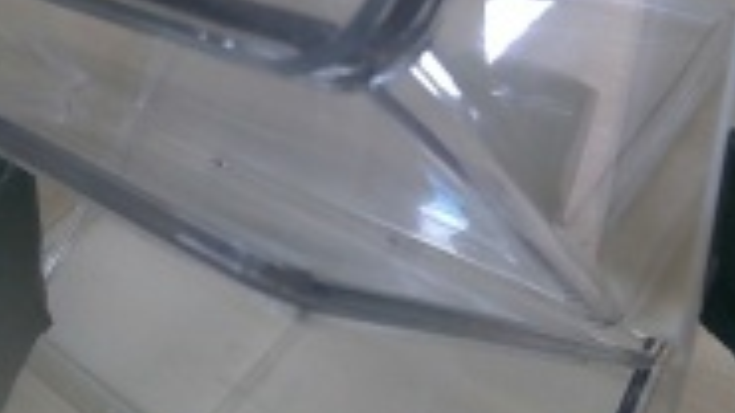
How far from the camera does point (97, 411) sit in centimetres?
29.0

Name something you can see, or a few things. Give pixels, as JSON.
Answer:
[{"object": "clear drawers", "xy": [256, 45]}]

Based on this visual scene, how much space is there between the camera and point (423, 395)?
275 millimetres

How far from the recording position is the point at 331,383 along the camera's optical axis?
282mm

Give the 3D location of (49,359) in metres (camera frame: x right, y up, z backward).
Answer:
(-0.114, -0.055, -0.308)

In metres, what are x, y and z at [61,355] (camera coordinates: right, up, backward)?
(-0.110, -0.053, -0.308)

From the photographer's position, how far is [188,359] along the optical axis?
0.30 meters

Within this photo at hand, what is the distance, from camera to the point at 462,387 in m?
0.28

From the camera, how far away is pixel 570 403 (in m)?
0.27

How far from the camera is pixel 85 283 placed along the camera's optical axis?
1.085 feet

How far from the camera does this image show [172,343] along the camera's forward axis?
304 mm
